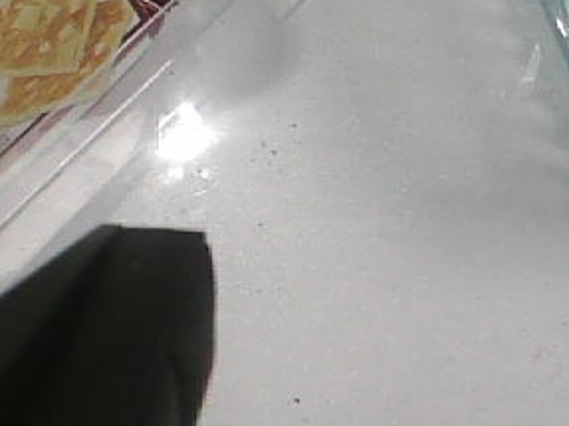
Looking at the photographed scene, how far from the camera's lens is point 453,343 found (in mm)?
355

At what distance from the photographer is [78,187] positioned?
399mm

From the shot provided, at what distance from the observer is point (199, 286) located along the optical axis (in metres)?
0.109

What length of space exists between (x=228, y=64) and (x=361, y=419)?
0.158 meters

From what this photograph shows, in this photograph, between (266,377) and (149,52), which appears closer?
(266,377)

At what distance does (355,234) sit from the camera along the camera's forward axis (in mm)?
377

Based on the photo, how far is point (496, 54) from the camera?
403 mm

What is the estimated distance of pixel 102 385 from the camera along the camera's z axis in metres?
0.092

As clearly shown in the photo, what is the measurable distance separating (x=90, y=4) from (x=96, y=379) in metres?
0.307

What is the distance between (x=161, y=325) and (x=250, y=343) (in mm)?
267

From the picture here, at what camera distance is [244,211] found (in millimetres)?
387

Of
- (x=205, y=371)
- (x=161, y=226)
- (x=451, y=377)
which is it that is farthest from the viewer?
(x=161, y=226)

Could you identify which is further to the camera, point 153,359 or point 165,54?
point 165,54

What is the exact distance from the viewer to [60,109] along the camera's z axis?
15.42 inches

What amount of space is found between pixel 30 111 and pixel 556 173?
203mm

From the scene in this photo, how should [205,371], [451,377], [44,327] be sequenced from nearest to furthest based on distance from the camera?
[44,327] → [205,371] → [451,377]

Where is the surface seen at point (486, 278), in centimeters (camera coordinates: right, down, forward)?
(7.5, 2.5, 36.4)

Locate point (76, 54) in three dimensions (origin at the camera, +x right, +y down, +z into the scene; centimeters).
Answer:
(-8.0, -6.2, 38.5)

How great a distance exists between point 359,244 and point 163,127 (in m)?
0.096

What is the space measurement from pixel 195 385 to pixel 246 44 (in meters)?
0.322

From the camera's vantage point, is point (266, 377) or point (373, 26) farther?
point (373, 26)

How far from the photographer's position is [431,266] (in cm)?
36.8

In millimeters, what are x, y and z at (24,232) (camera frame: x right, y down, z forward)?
(-98, 6, 393)
